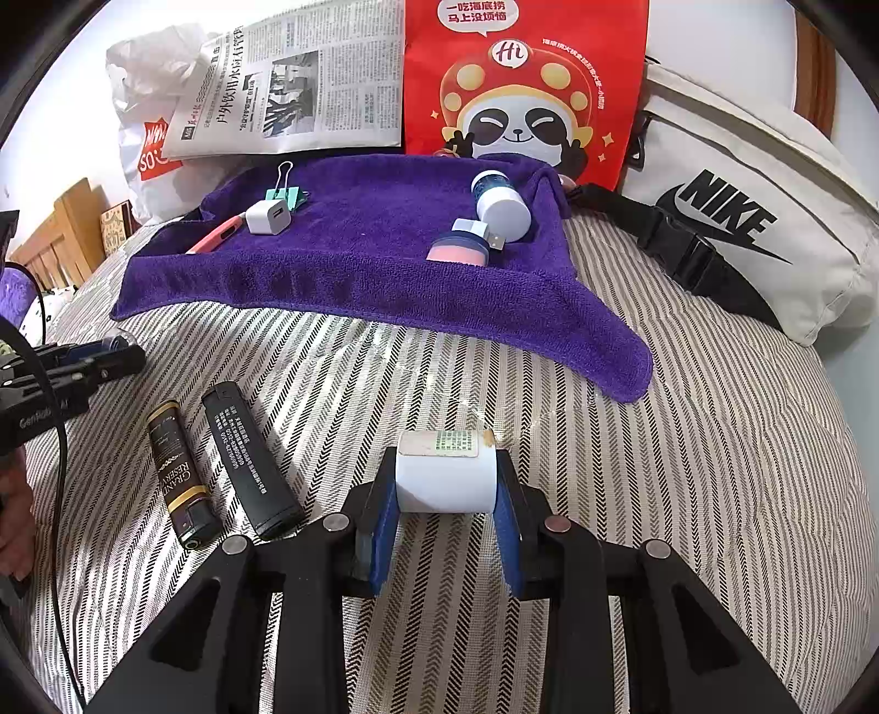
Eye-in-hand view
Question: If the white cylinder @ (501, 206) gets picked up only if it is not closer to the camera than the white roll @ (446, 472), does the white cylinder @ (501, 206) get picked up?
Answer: yes

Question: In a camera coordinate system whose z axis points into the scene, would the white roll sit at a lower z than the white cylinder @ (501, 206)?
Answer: yes

